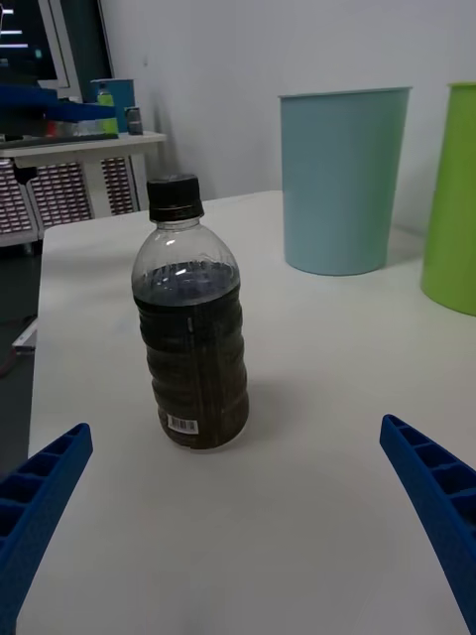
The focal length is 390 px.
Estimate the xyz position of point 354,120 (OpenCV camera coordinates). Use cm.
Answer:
(13.7, -22.7, 43.8)

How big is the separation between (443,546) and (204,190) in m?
1.697

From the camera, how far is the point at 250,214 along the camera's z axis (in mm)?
857

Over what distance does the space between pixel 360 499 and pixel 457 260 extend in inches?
11.63

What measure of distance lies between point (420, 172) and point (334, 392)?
47.9cm

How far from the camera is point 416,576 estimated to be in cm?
19.9

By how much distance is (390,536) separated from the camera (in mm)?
218

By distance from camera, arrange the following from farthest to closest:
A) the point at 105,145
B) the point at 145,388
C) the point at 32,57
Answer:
the point at 32,57, the point at 105,145, the point at 145,388

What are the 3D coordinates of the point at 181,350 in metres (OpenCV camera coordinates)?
(-0.031, 0.018, 0.237)

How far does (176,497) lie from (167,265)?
0.484 ft

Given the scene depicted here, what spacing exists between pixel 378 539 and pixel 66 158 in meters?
1.550

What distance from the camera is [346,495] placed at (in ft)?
0.796

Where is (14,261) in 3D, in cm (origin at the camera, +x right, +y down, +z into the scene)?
(-181.6, -48.8, 320.1)

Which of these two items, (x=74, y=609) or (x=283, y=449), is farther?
(x=283, y=449)

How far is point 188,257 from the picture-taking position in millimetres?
225

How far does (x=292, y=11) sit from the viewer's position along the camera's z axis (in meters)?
0.821

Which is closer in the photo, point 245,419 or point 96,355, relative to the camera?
point 245,419

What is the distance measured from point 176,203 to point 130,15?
2.534m

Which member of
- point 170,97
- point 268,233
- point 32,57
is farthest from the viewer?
point 32,57

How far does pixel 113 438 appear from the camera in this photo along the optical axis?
0.298m

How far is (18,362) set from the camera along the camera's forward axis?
1.772m

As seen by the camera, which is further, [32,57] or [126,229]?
[32,57]

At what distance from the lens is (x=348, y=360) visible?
1.204 feet
